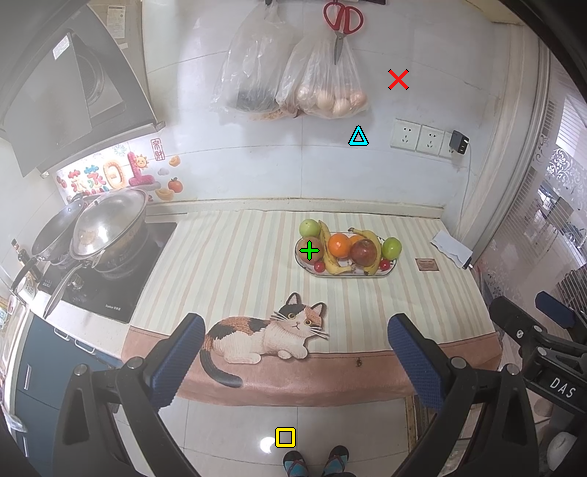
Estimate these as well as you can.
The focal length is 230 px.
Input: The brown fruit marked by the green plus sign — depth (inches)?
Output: 21.6 inches
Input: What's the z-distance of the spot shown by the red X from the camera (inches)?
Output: 17.0 inches
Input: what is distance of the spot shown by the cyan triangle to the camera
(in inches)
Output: 22.6 inches
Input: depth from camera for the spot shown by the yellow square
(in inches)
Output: 32.7 inches
